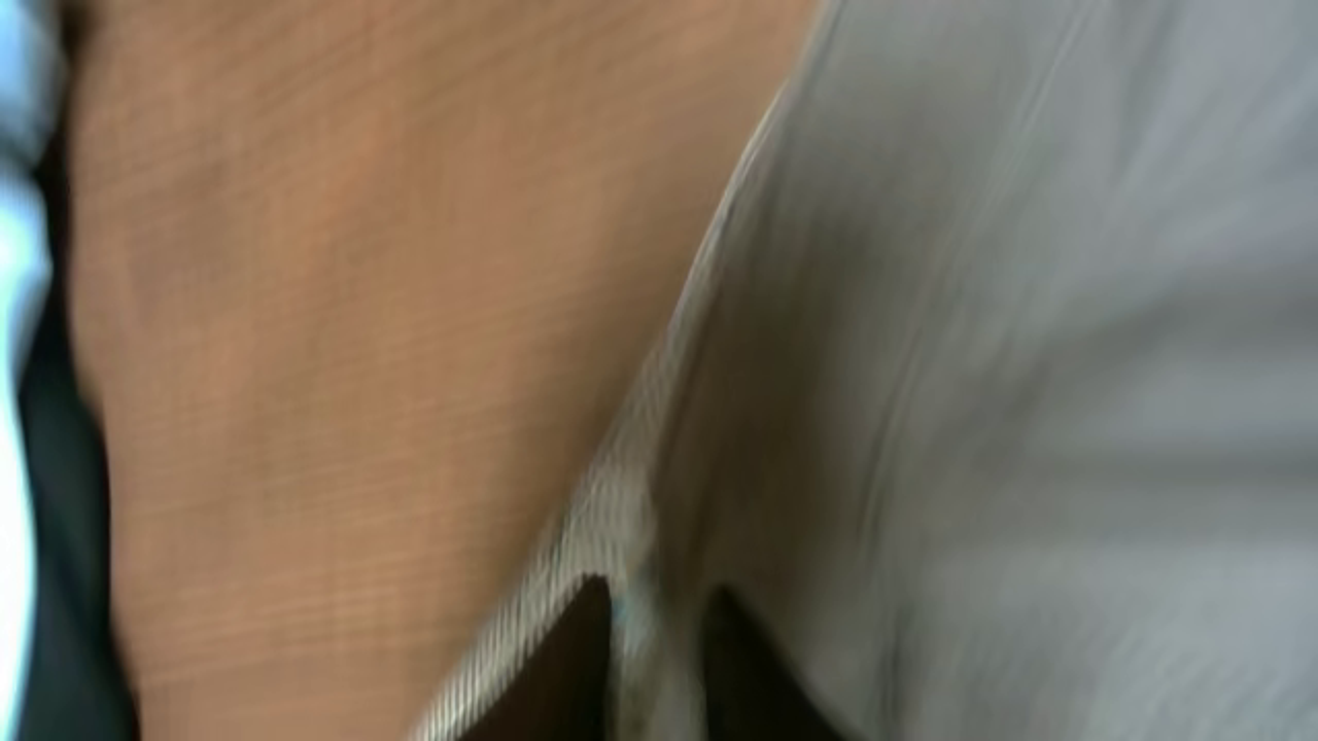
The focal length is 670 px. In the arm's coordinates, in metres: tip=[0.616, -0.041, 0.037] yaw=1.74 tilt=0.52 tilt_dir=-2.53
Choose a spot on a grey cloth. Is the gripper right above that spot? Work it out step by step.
Grey cloth: at (962, 441)
Going straight down, the gripper lands at: (699, 550)
Gap right in the picture ≈ 0.046 m
Gap up in the picture ≈ 0.022 m
Picture right, in the arm's axes = (cos(yaw), sin(yaw)) = (cos(1.74), sin(1.74)) = (-0.168, 0.986)
Picture up, in the arm's axes = (-sin(yaw), cos(yaw)) = (-0.986, -0.168)
Move = gap right × picture right + gap up × picture up = 0.046 × (-0.168, 0.986) + 0.022 × (-0.986, -0.168) = (-0.029, 0.042) m
Goal = tip + move = (0.616, -0.041) + (-0.029, 0.042) = (0.587, 0.001) m
Distance to move = √((-0.029)² + 0.042²) = 0.051 m
Lined up (within 0.02 m)? 0.051 ≥ 0.02, so no
